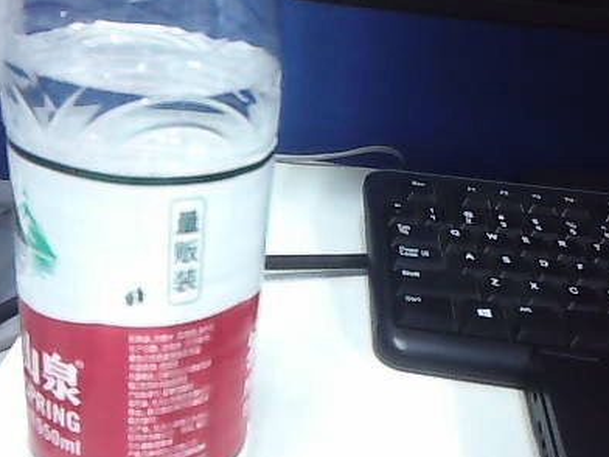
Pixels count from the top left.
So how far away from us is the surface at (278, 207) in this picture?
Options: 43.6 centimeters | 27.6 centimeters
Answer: 43.6 centimeters
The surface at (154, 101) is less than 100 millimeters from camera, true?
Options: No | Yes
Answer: No
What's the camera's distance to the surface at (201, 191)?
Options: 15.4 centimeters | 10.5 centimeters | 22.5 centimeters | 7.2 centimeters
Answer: 15.4 centimeters
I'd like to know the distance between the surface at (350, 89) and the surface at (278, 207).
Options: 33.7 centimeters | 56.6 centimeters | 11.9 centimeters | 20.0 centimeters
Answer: 11.9 centimeters
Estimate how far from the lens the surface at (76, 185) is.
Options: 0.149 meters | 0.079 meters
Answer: 0.149 meters
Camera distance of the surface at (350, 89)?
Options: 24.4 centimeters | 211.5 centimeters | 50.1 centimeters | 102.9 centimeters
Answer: 50.1 centimeters
